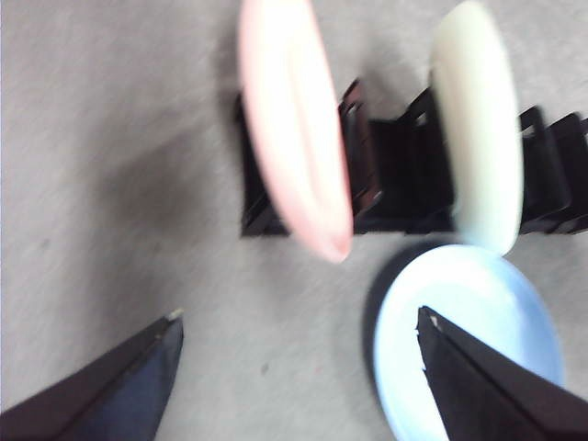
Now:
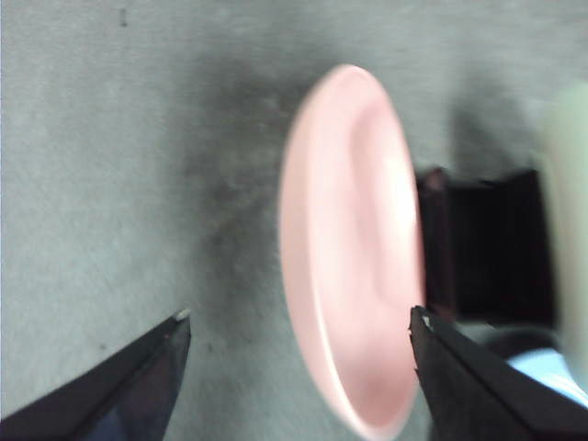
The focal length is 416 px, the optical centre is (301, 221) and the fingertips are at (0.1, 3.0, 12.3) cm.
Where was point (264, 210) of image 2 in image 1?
[206, 129]
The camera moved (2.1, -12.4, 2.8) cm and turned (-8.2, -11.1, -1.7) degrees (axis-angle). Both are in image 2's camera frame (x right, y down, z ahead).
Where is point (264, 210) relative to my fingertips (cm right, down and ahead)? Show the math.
In image 1: (206, 129)
Lens distortion: small
Without the rotation = (206, 129) rotated by (8.2, 11.1, 1.7) degrees = (290, 65)
Disparity in y = 65 − 210 = -145 px
Pixels from centre = 65 − 221 = -156 px
Depth = (focal length × move down − pixels from centre × move ahead) / disparity = (416 × (-12.4) − (-156) × 2.8) / (-145) = (-5158.4 − (-436.8)) / (-145) = -4721.6 / (-145) = 32.6 cm
Right of the camera = (x − centre x) × depth / focal length = (264 − 301) × 32.6 / 416 = -2.9 cm
Down from the camera = (y − centre y) × depth / focal length = (210 − 221) × 32.6 / 416 = -0.9 cm
From the fingertips = (right, down, depth) − fingertips = (-2.9, -0.9, 32.6) − (0.1, 3.0, 12.3) = (-3.0, -3.9, 20.3) cm
If I closed now, would that point be between the fingertips? no
